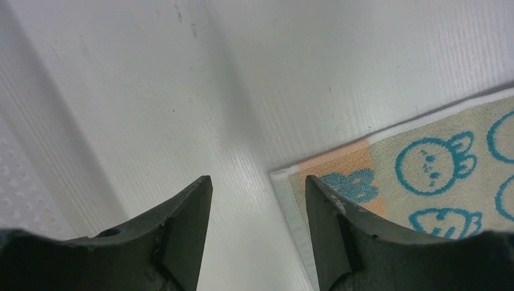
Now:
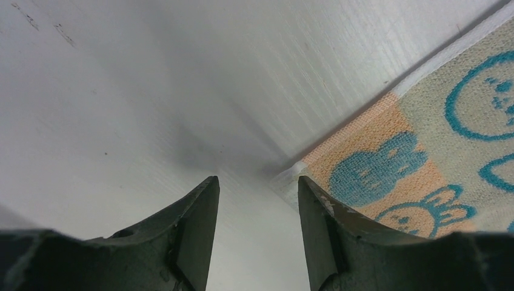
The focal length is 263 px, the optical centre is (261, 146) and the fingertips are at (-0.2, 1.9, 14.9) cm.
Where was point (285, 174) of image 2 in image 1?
[282, 172]
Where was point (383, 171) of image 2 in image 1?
[347, 192]
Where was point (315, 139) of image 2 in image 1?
[310, 153]
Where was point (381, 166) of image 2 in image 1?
[347, 188]
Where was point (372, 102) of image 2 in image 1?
[353, 141]
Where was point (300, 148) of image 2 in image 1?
[297, 157]
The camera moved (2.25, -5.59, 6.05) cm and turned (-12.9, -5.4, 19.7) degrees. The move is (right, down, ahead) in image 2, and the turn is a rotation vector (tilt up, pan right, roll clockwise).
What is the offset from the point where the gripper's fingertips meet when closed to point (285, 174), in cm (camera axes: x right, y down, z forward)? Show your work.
Same point in image 1: (282, 172)
Lens distortion: small
Corrected for the turn = (282, 172) rotated by (12.9, 5.4, -19.7) degrees = (305, 100)
Disparity in y = 100 - 174 = -74 px
Pixels from centre = 100 - 146 = -46 px
Depth = (focal length * move down - pixels from centre * move ahead) / disparity = (263 * (-5.59) - (-46) * 6.05) / (-74) = (-1470.17 - (-278.3)) / (-74) = -1191.87 / (-74) = 16.1 cm
Right of the camera = (x - centre x) * depth / focal length = (285 - 261) * 16.1 / 263 = 1.5 cm
Down from the camera = (y - centre y) * depth / focal length = (174 - 146) * 16.1 / 263 = 1.7 cm
Offset = (right, down, depth) - fingertips = (1.5, 1.7, 16.1) - (-0.2, 1.9, 14.9) = (1.7, -0.2, 1.2) cm
Between the fingers? maybe
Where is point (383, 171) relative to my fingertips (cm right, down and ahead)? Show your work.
Same point in image 1: (347, 192)
Lens distortion: small
Corrected for the turn = (347, 192) rotated by (12.9, 5.4, -19.7) degrees = (376, 97)
Disparity in y = 97 - 171 = -74 px
Pixels from centre = 97 - 146 = -49 px
Depth = (focal length * move down - pixels from centre * move ahead) / disparity = (263 * (-5.59) - (-49) * 6.05) / (-74) = (-1470.17 - (-296.45)) / (-74) = -1173.72 / (-74) = 15.9 cm
Right of the camera = (x - centre x) * depth / focal length = (383 - 261) * 15.9 / 263 = 7.4 cm
Down from the camera = (y - centre y) * depth / focal length = (171 - 146) * 15.9 / 263 = 1.5 cm
Offset = (right, down, depth) - fingertips = (7.4, 1.5, 15.9) - (-0.2, 1.9, 14.9) = (7.6, -0.4, 1.0) cm
Between the fingers? no
